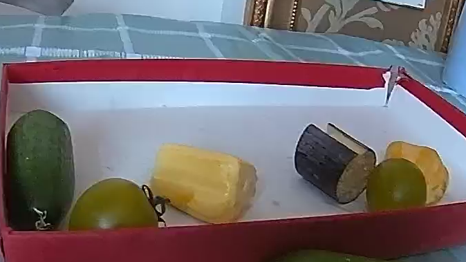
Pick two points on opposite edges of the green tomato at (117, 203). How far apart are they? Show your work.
Physical span: about 3.0 cm
Endpoints: (72, 205), (150, 202)
Span in pixels = sqrt((150 - 72)^2 + (205 - 202)^2) = 78 px
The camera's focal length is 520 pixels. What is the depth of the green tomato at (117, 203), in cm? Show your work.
Distance from the camera = focal length * physical span / span in pixels = 520 * 3.0 / 78 = 20.0 cm
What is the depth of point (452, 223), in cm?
23.7
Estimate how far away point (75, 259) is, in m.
0.18
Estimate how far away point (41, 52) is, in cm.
43.6
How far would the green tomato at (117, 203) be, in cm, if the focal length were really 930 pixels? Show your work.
Distance from the camera = focal length * physical span / span in pixels = 930 * 3.0 / 78 = 35.8 cm
